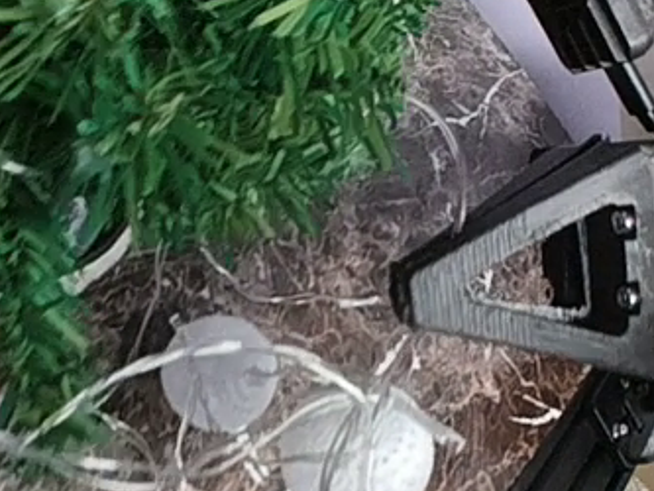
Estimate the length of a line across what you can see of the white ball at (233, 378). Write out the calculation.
Physical span ≈ 4.9 cm
Endpoints: (182, 360), (274, 393)
Span in the image = √((274 − 182)² + (393 − 360)²) = 98 px
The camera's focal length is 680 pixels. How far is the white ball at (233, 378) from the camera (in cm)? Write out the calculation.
Depth = focal length × physical span ÷ span in the image = 680 × 4.9 ÷ 98 = 34.0 cm
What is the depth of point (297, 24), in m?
0.09
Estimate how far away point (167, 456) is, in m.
0.29
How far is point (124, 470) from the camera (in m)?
0.28
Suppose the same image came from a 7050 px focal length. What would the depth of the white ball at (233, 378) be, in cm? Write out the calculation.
Depth = focal length × physical span ÷ span in the image = 7050 × 4.9 ÷ 98 = 352.5 cm
